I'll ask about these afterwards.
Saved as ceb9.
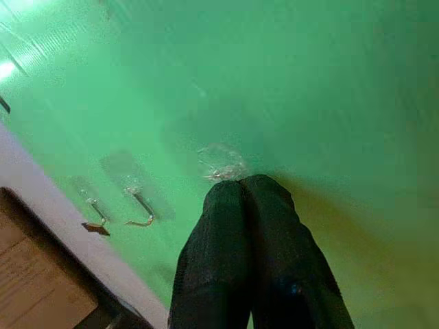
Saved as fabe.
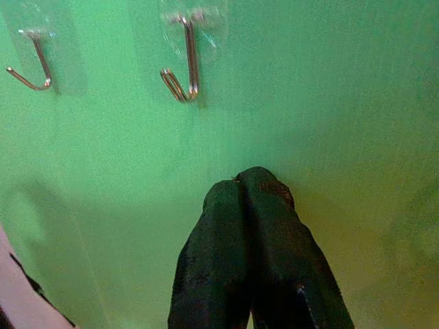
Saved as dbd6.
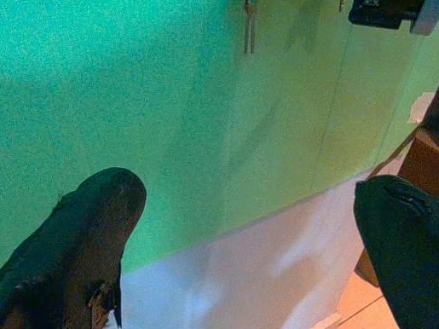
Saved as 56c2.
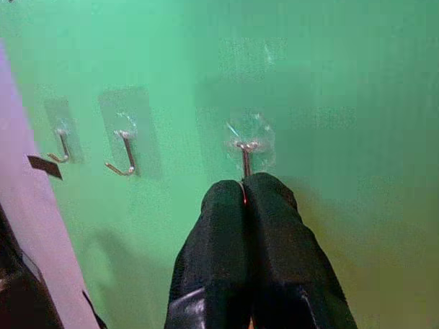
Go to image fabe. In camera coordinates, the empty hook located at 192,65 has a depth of 4 inches.
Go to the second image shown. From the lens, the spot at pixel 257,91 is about 3 inches away.
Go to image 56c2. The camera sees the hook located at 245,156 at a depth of 5 inches.
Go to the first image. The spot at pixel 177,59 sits 4 inches from the camera.
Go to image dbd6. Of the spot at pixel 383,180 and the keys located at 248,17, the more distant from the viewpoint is the keys located at 248,17.
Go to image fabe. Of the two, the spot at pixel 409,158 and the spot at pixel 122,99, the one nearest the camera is the spot at pixel 409,158.
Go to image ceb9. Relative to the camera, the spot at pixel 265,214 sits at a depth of 3 inches.
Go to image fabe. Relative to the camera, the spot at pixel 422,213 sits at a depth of 3 inches.
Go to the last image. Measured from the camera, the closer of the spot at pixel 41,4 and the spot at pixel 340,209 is the spot at pixel 340,209.
